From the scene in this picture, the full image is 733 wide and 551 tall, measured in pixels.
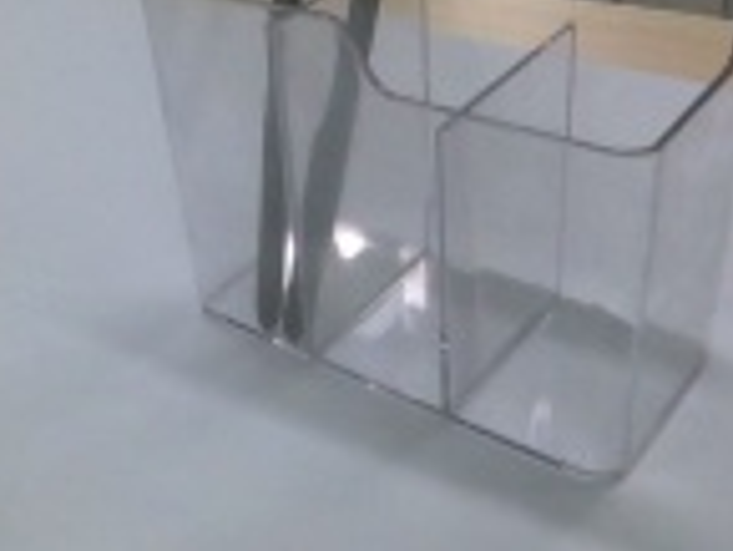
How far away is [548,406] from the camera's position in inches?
9.72

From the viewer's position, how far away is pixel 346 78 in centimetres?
22.8

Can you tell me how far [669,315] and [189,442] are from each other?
0.379 feet

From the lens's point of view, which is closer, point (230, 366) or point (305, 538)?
point (305, 538)

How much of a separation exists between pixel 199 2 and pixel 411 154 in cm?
6.0

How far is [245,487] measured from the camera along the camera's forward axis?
255 mm

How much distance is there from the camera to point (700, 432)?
26.3 centimetres

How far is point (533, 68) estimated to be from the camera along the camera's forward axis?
0.807 feet

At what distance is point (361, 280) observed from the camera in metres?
0.260

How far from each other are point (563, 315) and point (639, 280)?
0.020 metres

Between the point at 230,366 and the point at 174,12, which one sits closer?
the point at 174,12

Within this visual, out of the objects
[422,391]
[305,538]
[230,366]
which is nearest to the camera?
[305,538]

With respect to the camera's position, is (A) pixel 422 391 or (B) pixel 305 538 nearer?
(B) pixel 305 538

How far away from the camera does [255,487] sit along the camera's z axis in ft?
0.837

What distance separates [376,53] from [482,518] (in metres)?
0.112

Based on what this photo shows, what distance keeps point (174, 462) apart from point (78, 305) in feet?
0.245

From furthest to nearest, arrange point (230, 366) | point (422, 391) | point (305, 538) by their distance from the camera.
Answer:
point (230, 366)
point (422, 391)
point (305, 538)

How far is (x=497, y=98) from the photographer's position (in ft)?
0.777

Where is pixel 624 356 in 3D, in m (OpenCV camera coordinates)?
(0.051, 0.016, 0.228)

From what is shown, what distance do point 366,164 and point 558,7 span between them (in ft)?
0.201

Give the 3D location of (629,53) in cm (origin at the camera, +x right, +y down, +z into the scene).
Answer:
(5.8, -5.0, 25.3)

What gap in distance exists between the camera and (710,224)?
0.245m

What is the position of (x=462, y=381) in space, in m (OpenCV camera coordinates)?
(0.021, 0.025, 0.259)
